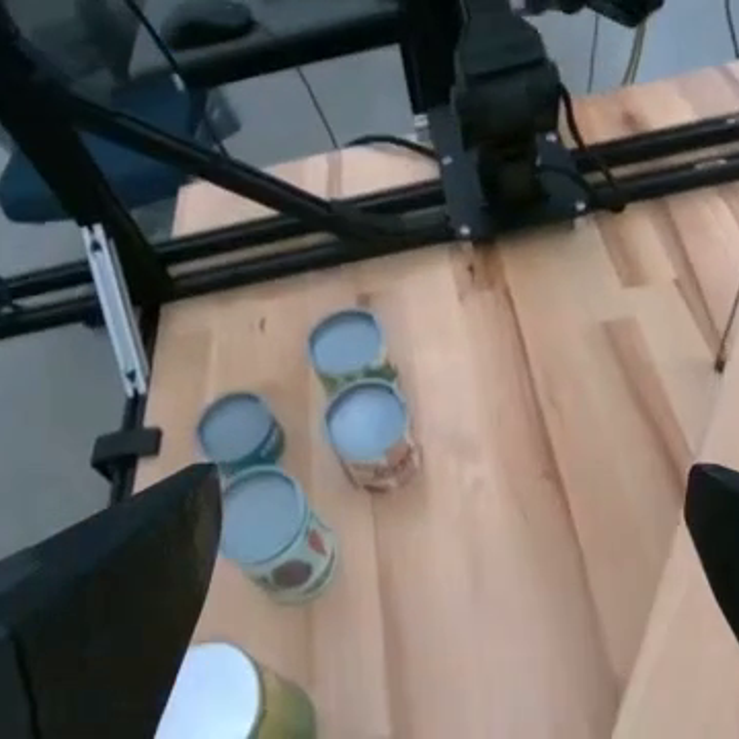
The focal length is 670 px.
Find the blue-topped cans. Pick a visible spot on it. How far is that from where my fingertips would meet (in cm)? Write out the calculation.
Where the fingertips would meet: pixel (467, 488), depth ≈ 10.9 cm
Blue-topped cans: pixel (364, 423), depth ≈ 47.3 cm
Forward = object depth − fingertip depth = 47.3 − 10.9 = 36.4 cm
Right of the fingertips ≈ -3.8 cm
Down from the fingertips ≈ 1.6 cm
Total distance = √(forward² + right² + down²) = √(36.4² + (-3.8)² + 1.6²) = 36.6 cm
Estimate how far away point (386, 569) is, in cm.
46.3
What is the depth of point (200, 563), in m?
0.10
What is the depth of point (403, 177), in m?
0.71
